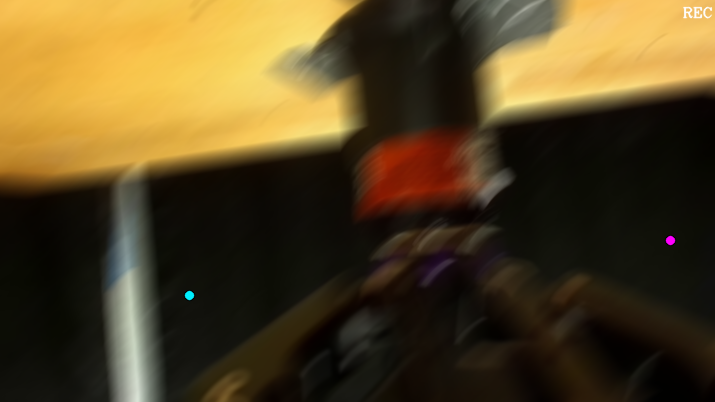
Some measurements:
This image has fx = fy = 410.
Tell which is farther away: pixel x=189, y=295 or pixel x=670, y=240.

Probably pixel x=189, y=295.

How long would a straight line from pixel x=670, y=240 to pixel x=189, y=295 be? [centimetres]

Just about 85.6 centimeters.

